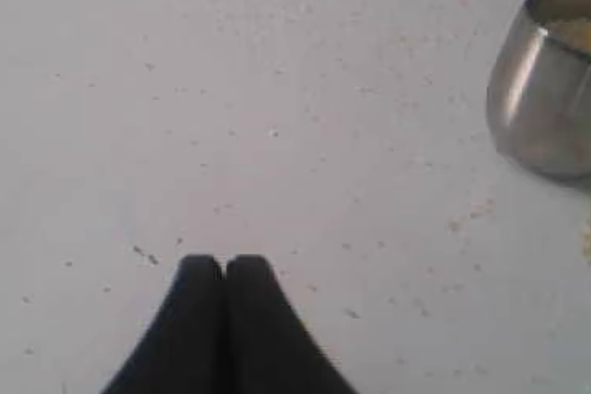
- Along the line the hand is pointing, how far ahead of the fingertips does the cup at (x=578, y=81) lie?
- 23 centimetres
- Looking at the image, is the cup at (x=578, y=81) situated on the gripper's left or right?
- right
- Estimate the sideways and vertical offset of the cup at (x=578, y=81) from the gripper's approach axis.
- right 16 centimetres, then down 4 centimetres
